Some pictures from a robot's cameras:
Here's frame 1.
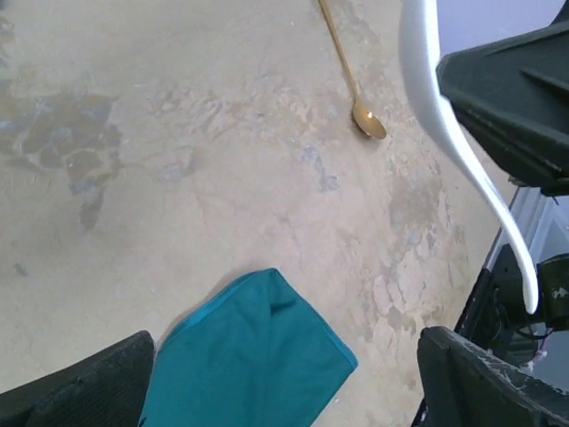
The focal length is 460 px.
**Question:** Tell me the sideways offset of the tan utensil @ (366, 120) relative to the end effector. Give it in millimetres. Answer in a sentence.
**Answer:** I need to move sideways to line up with the tan utensil @ (366, 120), and the move is 67mm to the right.

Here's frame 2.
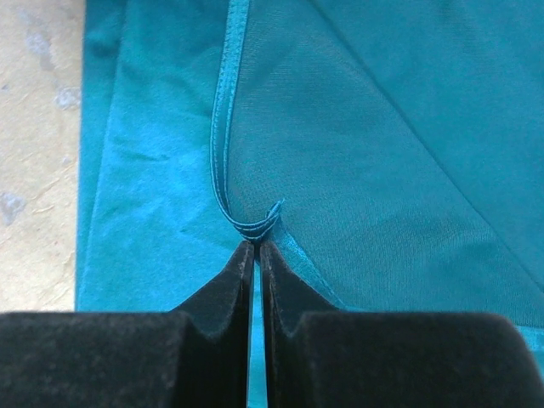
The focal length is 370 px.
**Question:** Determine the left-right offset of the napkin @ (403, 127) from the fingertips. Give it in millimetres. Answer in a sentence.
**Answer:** The sideways correction needed to align the end effector with the napkin @ (403, 127) is 69mm to the right.

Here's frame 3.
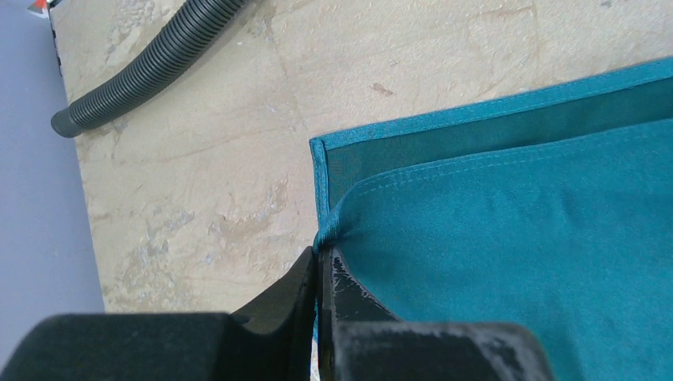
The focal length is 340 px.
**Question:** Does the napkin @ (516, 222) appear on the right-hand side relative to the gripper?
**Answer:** yes

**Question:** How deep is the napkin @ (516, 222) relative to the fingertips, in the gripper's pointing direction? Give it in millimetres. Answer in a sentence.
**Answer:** Depth-wise, along the approach, the napkin @ (516, 222) lies in front of the fingers by 24mm.

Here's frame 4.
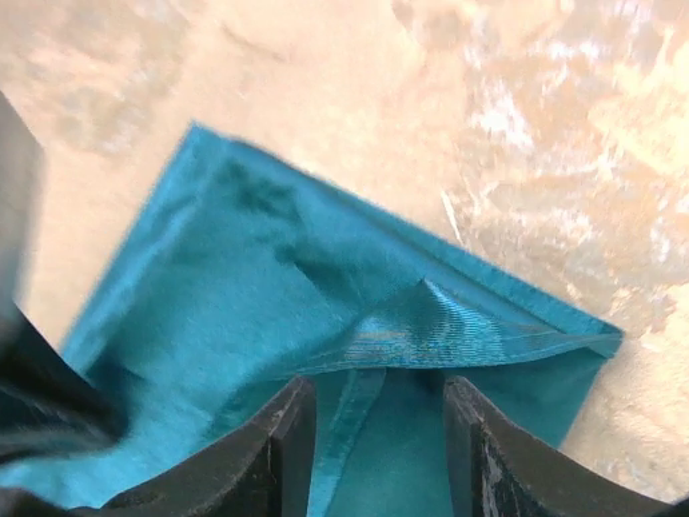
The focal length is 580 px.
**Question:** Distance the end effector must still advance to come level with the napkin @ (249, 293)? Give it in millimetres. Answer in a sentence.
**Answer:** Ignoring sideways offset, the napkin @ (249, 293) is ahead of the fingertips along the gripper's pointing direction by 64mm.

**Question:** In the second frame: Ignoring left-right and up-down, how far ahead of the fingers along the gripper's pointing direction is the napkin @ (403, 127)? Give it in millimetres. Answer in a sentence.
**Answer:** The forward distance from the fingertips along the gripper's axis to the napkin @ (403, 127) is 56mm.

